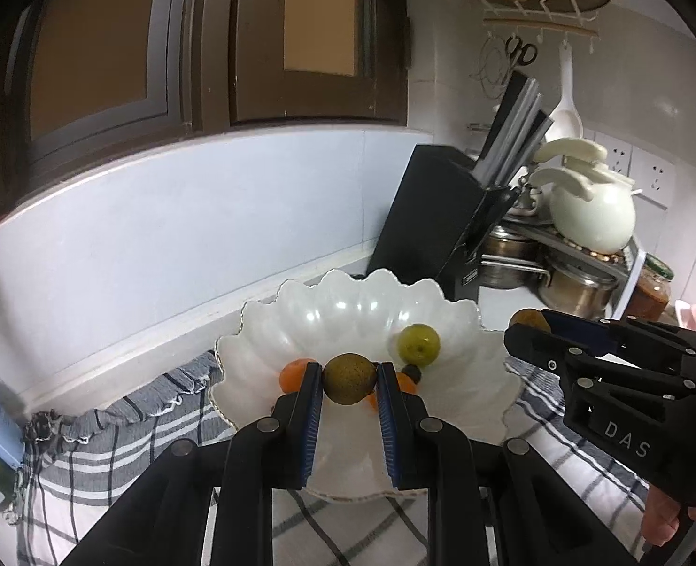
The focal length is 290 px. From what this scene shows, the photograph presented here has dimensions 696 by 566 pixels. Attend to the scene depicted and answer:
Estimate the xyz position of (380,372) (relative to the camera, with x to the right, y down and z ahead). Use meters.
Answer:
(0.013, 0.036, 0.112)

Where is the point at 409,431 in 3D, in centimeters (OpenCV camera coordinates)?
(1.7, 4.1, 7.1)

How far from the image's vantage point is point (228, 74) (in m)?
0.283

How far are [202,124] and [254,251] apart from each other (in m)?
0.186

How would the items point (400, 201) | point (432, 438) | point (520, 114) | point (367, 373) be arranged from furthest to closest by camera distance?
point (400, 201) > point (520, 114) > point (367, 373) > point (432, 438)

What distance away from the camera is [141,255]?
0.823ft

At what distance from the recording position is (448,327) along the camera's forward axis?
0.322 metres

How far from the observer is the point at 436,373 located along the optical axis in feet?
0.973

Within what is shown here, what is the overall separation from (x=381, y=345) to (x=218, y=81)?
39.8 cm

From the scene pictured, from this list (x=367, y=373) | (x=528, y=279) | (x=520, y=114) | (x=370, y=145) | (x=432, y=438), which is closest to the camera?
(x=432, y=438)

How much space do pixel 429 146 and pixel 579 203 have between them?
0.231m

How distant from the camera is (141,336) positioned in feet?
0.909

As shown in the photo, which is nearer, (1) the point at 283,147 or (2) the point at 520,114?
(2) the point at 520,114

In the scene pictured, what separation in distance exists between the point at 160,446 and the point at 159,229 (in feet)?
0.740

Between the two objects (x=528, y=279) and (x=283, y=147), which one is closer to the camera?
(x=283, y=147)

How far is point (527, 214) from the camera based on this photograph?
41.0 centimetres

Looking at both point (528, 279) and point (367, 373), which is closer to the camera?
point (367, 373)

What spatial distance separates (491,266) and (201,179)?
41.5 centimetres

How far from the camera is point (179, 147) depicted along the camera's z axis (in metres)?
0.245

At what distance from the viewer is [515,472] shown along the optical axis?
4.9 centimetres

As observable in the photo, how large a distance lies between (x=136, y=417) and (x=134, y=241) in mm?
192

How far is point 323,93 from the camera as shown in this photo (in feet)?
1.256

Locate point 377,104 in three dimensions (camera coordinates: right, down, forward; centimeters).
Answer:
(5.3, -32.9, 45.9)
